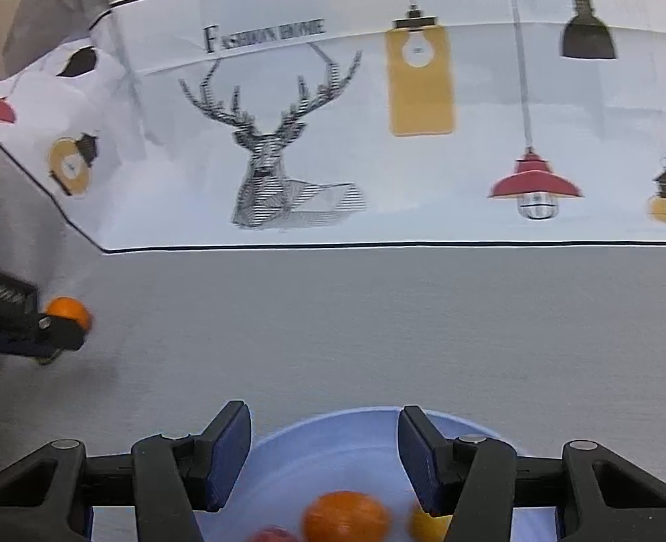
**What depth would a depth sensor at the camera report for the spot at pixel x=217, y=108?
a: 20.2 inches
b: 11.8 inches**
a

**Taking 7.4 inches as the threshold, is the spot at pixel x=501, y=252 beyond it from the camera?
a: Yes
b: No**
a

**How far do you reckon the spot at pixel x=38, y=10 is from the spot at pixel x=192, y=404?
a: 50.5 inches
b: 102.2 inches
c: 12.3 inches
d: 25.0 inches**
d

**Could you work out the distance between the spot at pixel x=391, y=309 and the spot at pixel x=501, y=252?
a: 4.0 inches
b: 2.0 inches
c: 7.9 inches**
a

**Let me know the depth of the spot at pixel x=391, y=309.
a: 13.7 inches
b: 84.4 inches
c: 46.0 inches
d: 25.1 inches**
a

